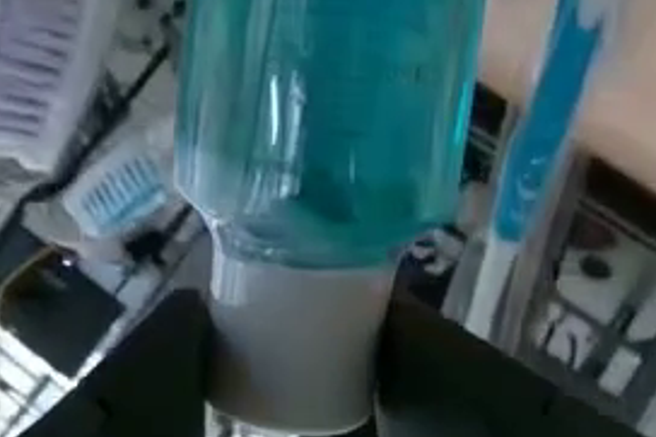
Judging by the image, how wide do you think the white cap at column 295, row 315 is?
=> The real-world width of the white cap at column 295, row 315 is close to 1.9 cm.
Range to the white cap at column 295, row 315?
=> The white cap at column 295, row 315 is at a depth of 8.8 cm.
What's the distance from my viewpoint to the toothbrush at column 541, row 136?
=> The distance from the camera to the toothbrush at column 541, row 136 is 14.9 cm.
